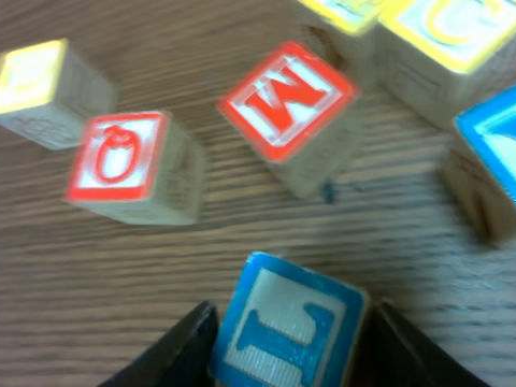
Confirm or deny: the red-marked wooden cube at (287, 106) is wider than 0.7 inches.
Yep

what is distance between the red-marked wooden cube at (287, 106) and the blue block at (289, 329)
Going straight from the red-marked wooden cube at (287, 106) to the blue block at (289, 329) covers 2.2 inches.

